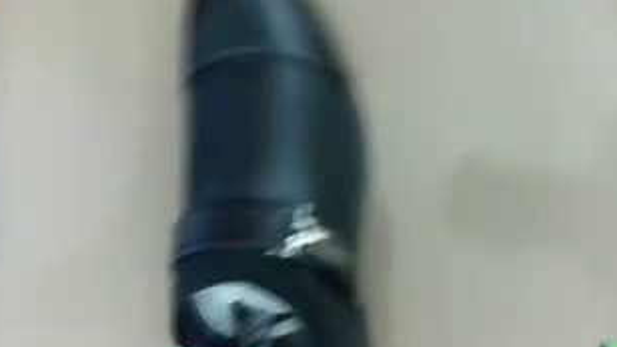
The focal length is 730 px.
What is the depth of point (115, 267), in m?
0.42
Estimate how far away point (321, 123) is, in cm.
34.8
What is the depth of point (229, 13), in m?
0.35
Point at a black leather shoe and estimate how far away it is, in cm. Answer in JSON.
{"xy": [271, 321], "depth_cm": 31.4}
